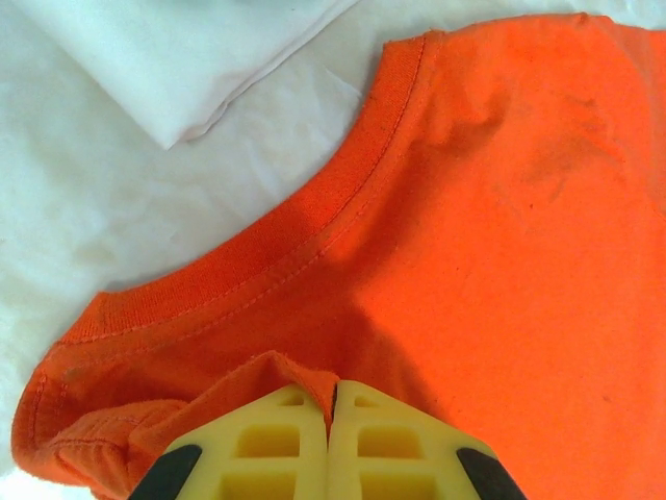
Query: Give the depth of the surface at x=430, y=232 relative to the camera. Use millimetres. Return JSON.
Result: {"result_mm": 193}
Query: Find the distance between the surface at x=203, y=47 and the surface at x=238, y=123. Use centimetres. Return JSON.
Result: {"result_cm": 3.5}
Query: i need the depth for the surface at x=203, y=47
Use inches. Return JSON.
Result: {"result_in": 5.6}
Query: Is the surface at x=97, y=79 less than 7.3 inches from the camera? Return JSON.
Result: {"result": true}
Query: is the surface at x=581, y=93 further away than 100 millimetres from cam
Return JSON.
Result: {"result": true}
